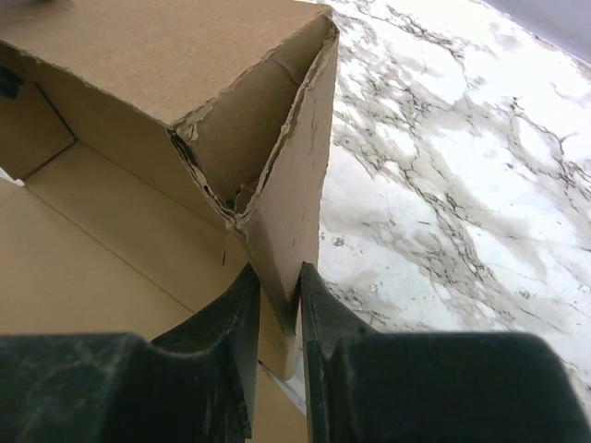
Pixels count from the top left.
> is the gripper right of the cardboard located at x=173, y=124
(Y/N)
Y
